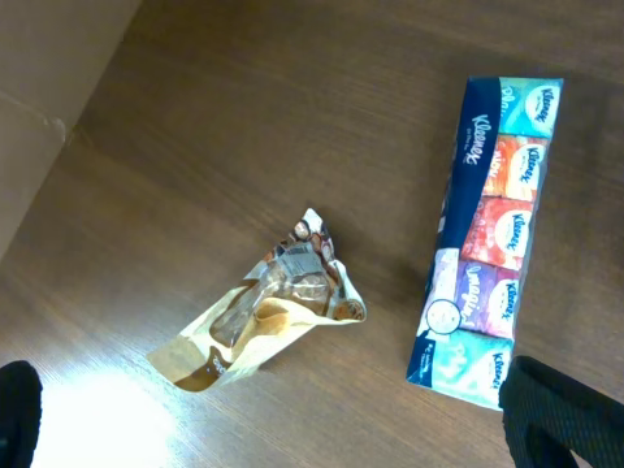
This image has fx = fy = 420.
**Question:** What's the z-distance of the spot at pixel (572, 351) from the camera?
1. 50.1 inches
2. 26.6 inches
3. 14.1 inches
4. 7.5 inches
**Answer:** 3.

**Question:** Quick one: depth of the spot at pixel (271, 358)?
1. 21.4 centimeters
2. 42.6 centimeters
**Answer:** 2.

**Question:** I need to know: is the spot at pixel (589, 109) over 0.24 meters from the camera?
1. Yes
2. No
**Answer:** 1.

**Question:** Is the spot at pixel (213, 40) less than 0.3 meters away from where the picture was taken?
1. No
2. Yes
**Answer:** 1.

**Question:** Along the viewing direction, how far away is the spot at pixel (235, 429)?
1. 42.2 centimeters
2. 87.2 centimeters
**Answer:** 1.

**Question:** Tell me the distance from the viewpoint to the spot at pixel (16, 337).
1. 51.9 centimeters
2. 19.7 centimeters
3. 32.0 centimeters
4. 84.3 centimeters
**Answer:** 1.

